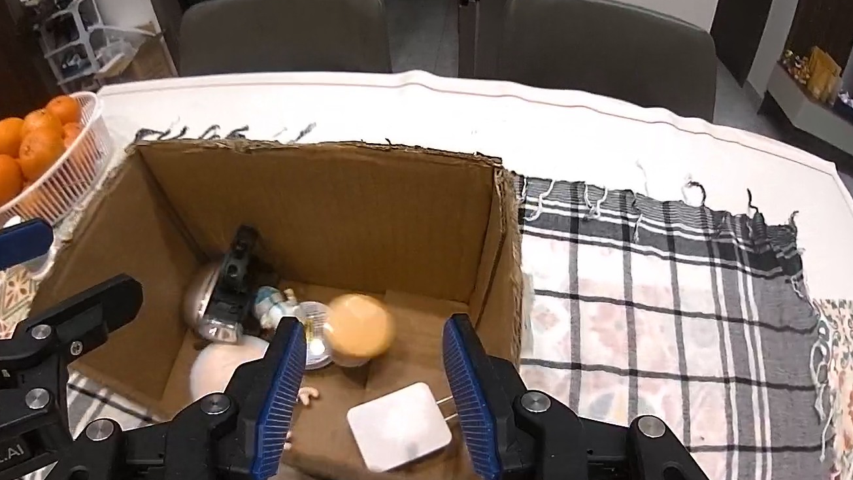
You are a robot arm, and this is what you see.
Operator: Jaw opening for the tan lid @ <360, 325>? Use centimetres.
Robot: ~4.0 cm
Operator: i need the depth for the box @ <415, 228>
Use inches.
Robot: ~9.3 in
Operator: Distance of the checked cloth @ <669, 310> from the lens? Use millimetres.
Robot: ~271 mm
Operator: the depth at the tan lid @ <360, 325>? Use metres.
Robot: ~0.235 m
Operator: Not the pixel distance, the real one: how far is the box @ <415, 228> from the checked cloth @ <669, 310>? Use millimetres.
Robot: ~242 mm
